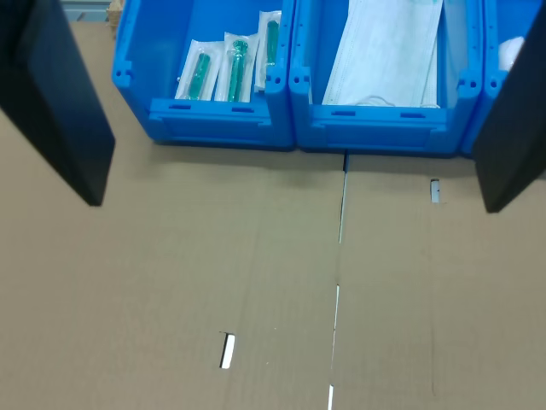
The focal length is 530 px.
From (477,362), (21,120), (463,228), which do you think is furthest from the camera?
(463,228)

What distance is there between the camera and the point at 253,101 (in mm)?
546

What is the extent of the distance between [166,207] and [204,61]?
181mm

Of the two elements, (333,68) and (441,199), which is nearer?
(441,199)

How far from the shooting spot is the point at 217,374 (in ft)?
1.304

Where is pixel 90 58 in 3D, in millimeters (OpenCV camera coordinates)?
(-218, -172, 627)

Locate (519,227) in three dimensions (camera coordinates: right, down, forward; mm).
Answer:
(208, 20, 453)

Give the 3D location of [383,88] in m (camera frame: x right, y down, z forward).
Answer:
(0.106, -0.114, 0.520)

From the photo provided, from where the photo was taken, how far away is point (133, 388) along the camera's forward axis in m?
0.396

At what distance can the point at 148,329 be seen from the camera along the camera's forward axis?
0.423m

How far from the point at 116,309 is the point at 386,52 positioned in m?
0.358

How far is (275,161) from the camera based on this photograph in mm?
516

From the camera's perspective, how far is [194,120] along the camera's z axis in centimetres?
48.5

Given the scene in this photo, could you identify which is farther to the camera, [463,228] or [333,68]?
[333,68]

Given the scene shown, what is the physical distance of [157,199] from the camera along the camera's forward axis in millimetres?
499

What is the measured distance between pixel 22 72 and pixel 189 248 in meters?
0.390

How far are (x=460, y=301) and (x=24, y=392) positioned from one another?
34.1 cm

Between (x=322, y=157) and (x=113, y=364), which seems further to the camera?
(x=322, y=157)

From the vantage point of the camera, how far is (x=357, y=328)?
0.410 m

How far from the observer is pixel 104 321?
430mm

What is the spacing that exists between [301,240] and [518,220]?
18.7cm

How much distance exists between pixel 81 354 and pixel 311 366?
180 mm

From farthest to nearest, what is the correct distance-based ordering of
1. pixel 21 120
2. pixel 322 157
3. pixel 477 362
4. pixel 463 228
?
1. pixel 322 157
2. pixel 463 228
3. pixel 477 362
4. pixel 21 120
